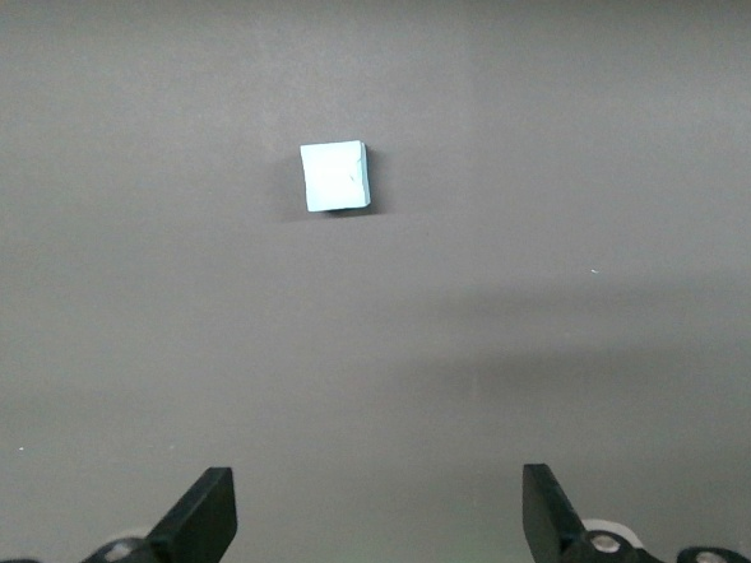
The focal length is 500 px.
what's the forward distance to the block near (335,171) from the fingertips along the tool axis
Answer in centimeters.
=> The block near (335,171) lies ahead of the gripper tips, along the gripper axis, by 32.8 centimeters.
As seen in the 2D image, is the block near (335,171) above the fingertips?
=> Yes.
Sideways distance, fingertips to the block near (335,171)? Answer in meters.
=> Lining my fingers up with the block near (335,171) takes a sideways move of 0.064 meters left.
